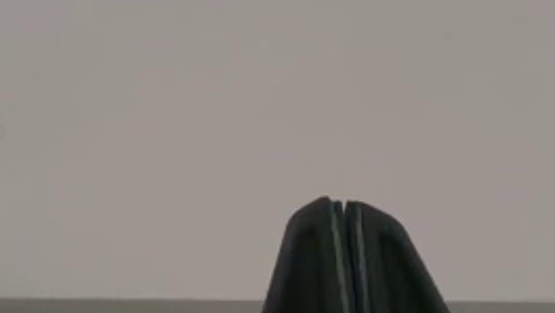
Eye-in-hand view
Relative to the camera, pixel (194, 236) sits at a depth of 15 inches.
The vector from pixel (516, 82) to pixel (438, 127) has a length of 3 inches.
The depth of pixel (150, 7) is 22 inches.
The z-distance from the camera to pixel (122, 95) is 19 inches.
Pixel (516, 82) sits 20 inches from the camera.
